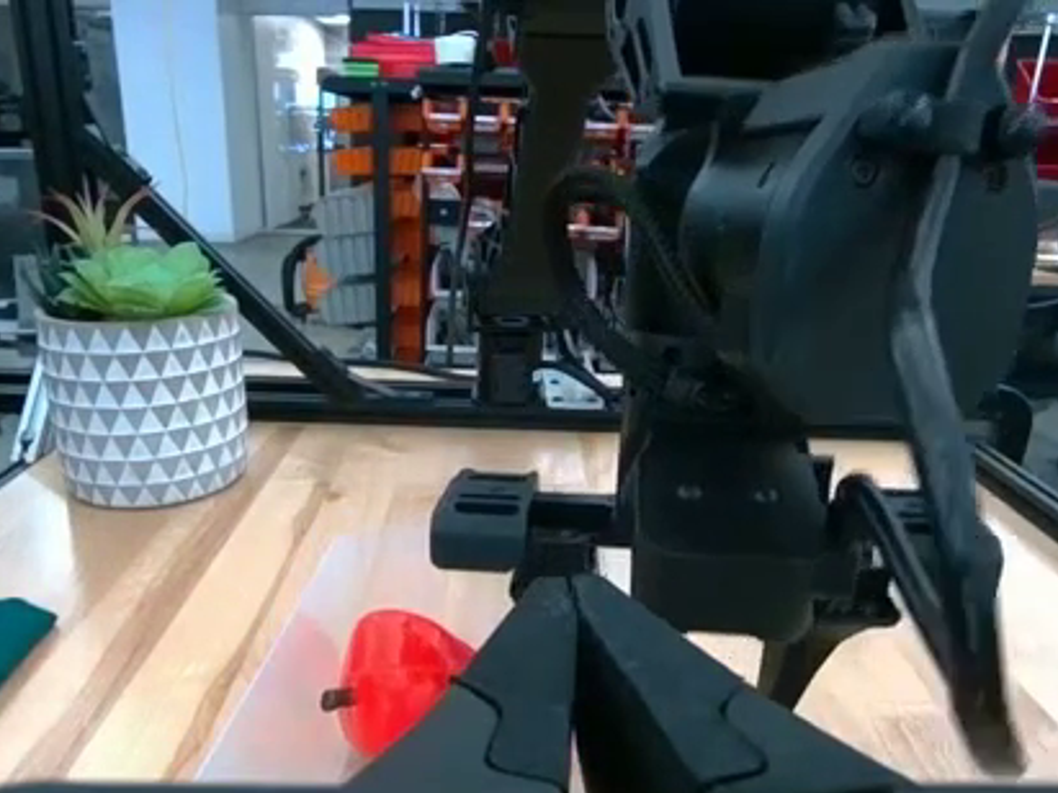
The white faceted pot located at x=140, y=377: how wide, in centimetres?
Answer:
Approximately 12cm
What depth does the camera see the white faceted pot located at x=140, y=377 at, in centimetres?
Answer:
Approximately 53cm
